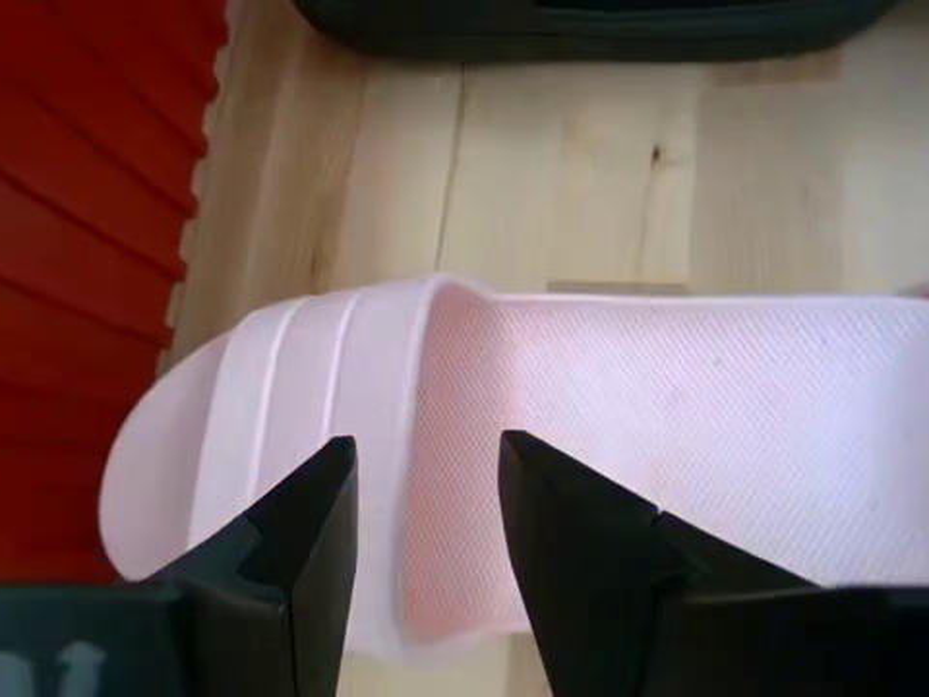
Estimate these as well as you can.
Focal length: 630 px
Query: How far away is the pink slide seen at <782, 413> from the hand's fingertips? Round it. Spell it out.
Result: Ten centimetres.
